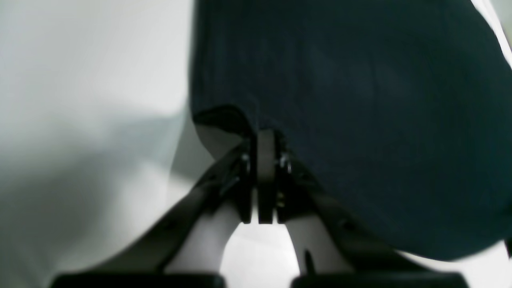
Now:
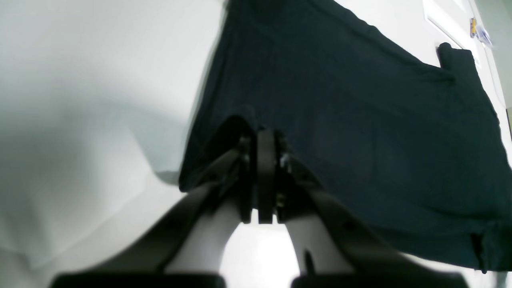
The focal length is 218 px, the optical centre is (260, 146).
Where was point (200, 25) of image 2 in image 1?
out of view
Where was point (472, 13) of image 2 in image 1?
out of view
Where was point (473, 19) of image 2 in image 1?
out of view
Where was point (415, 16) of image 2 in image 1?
out of view
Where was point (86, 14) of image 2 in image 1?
out of view
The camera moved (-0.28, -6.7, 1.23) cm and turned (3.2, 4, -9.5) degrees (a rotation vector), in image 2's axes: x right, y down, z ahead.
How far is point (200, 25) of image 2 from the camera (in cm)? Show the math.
In image 1: out of view, so can't triangulate
Depth ~ 23.9 cm
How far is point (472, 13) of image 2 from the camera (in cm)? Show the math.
In image 1: out of view, so can't triangulate
Depth ~ 62.6 cm
